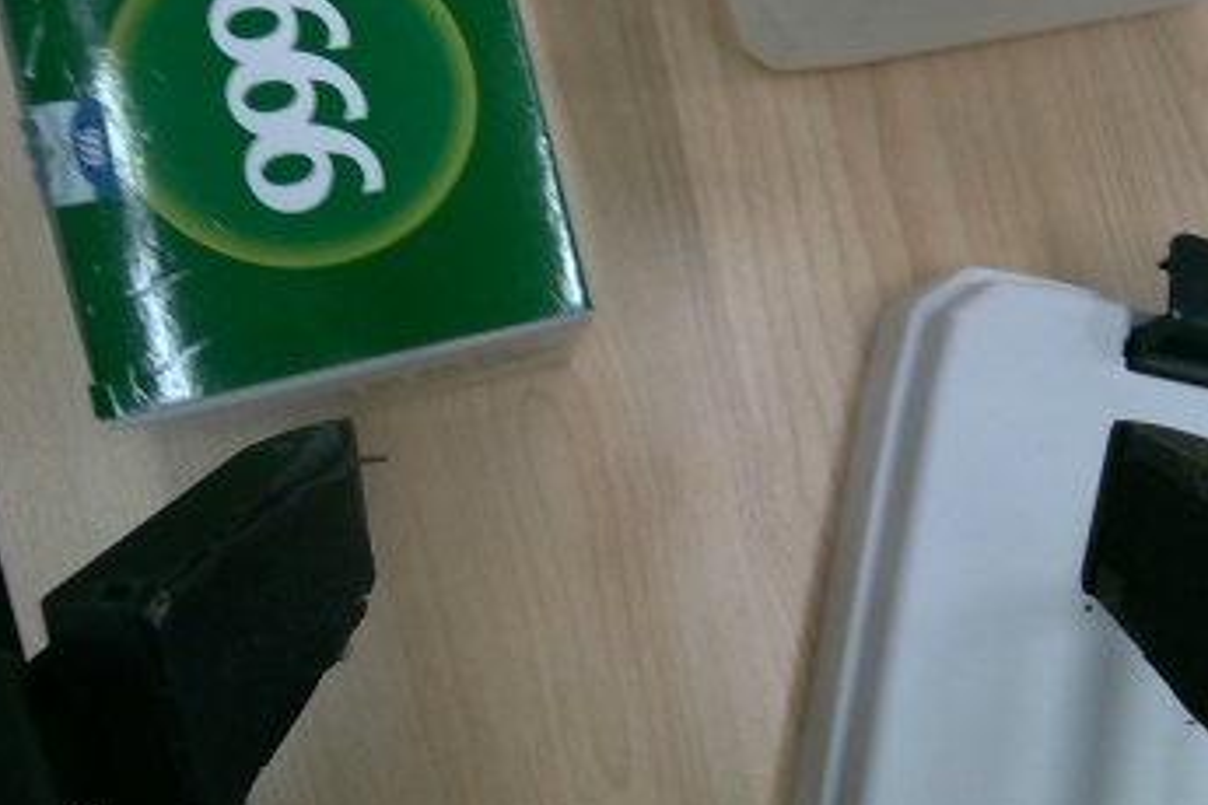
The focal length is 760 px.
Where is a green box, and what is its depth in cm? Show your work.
Position in the image: (292, 145)
Edge pixels: (54, 205), (545, 132)
Span in the image = √((545 - 54)² + (205 - 132)²) = 496 px
True span ≈ 7.3 cm
Distance = focal length × true span / span in the image = 760 × 7.3 / 496 = 11.2 cm
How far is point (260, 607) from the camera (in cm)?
6.8
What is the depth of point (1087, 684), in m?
0.187
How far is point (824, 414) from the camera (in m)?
0.208
